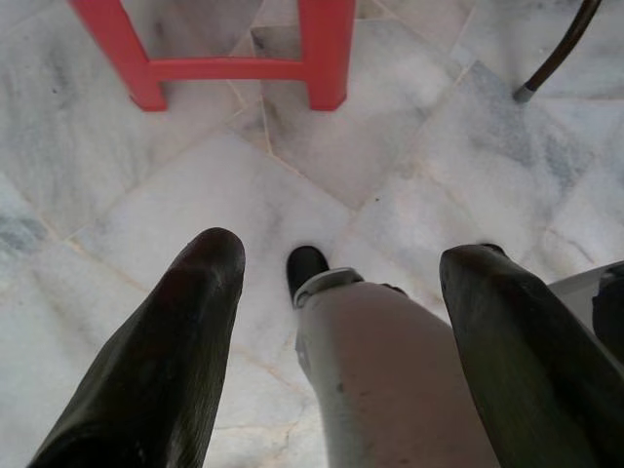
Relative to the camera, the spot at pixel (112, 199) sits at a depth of 24.6 in.
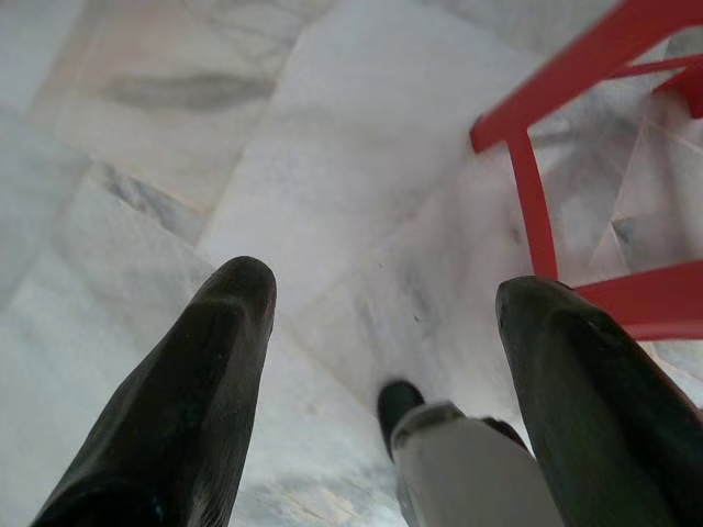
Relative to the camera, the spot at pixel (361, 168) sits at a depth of 26.2 in.
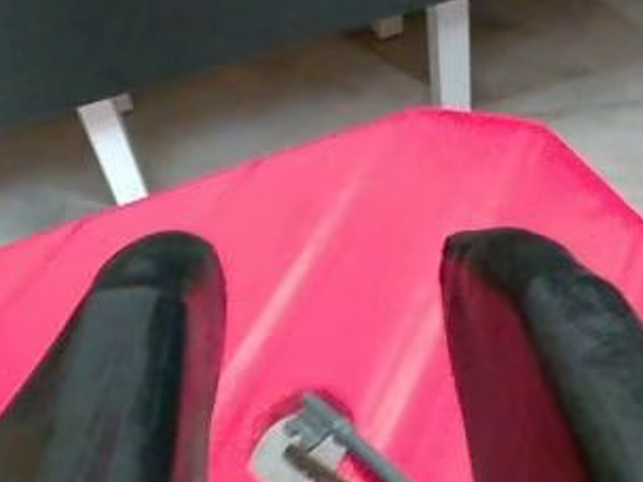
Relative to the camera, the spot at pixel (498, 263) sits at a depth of 3.2 in.
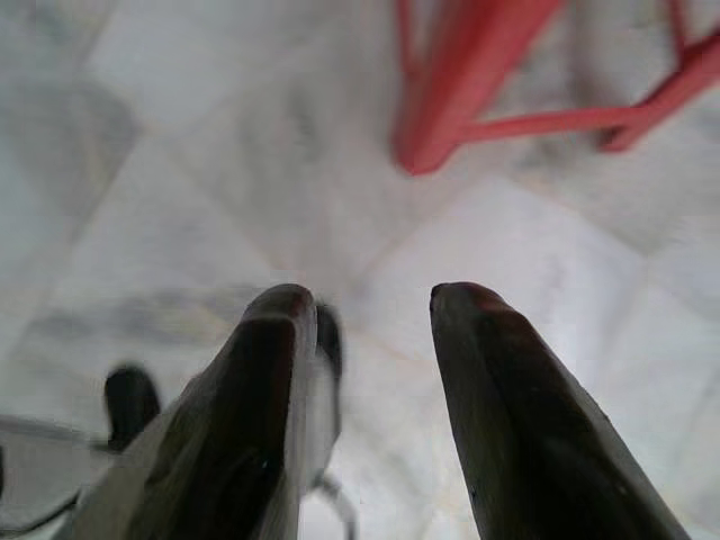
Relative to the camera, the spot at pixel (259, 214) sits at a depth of 25.5 in.
